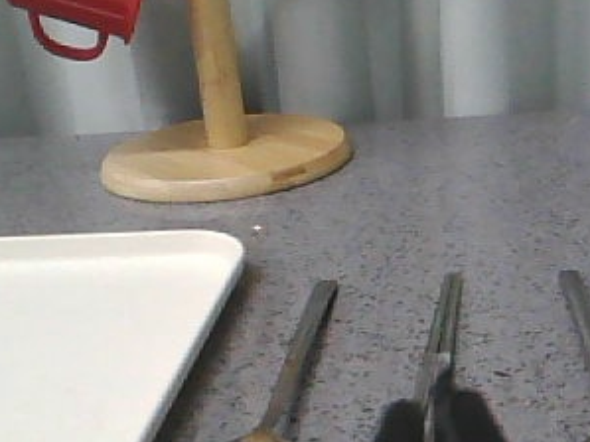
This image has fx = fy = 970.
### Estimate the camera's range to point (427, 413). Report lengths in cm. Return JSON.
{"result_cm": 11.1}

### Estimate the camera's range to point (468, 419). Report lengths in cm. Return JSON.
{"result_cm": 10.4}

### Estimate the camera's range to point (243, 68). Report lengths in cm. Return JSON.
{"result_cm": 68.2}

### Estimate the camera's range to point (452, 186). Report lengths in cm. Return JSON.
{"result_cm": 52.4}

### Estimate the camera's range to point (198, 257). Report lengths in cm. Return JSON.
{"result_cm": 45.5}

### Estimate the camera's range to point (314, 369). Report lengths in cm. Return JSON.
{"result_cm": 35.6}

